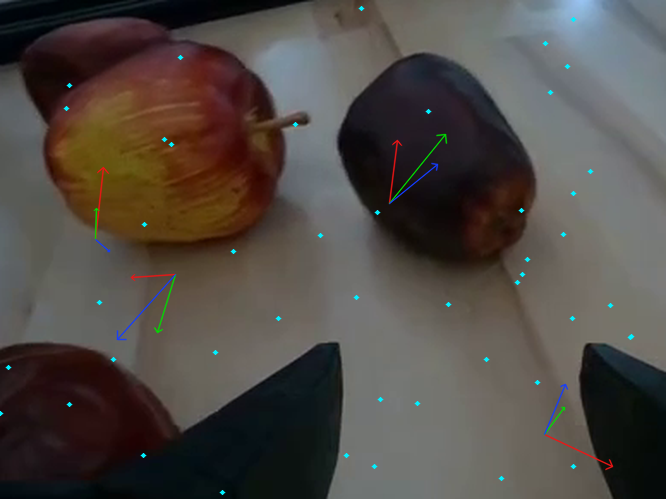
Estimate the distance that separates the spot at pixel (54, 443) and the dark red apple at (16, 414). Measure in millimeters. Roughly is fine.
9 mm
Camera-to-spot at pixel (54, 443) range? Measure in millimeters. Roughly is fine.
112 mm
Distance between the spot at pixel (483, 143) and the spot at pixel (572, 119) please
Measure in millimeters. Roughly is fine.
105 mm
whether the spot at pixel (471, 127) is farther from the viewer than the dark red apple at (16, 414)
yes
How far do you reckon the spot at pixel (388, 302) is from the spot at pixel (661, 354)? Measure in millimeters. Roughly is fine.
92 mm
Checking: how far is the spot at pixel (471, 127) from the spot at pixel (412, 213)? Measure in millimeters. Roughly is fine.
35 mm
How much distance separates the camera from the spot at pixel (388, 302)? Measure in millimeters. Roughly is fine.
201 mm
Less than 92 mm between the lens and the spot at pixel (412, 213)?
no
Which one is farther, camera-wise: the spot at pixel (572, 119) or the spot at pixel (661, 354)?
the spot at pixel (572, 119)
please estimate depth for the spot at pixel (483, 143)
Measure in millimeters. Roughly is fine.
182 mm
